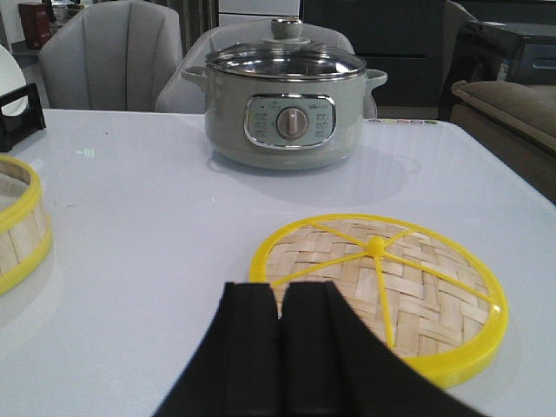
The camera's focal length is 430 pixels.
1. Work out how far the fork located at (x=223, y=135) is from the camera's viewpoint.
I can't see the fork here.
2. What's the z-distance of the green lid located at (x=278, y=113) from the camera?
This image doesn't seem to have a green lid in it.
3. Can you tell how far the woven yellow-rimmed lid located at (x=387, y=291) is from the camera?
~0.340 m
